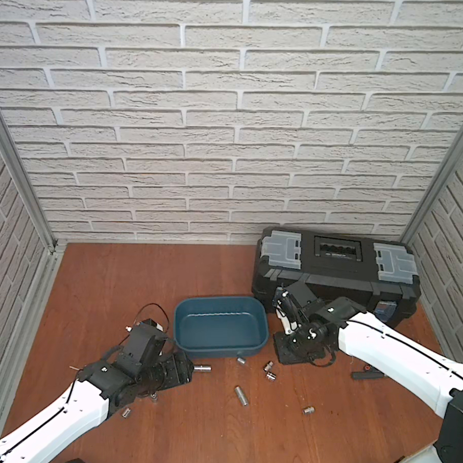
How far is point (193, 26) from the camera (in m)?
0.778
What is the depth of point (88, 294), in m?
1.099
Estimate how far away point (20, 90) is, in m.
0.889
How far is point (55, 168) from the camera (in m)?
1.052
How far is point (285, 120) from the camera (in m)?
0.945
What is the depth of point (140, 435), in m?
0.847
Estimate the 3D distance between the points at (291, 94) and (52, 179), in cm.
70.0
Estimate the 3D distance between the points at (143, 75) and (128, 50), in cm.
5.7
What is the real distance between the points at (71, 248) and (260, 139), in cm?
69.7
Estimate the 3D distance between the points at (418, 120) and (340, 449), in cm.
83.4
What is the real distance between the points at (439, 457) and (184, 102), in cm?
87.3
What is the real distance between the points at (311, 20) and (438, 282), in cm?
77.8
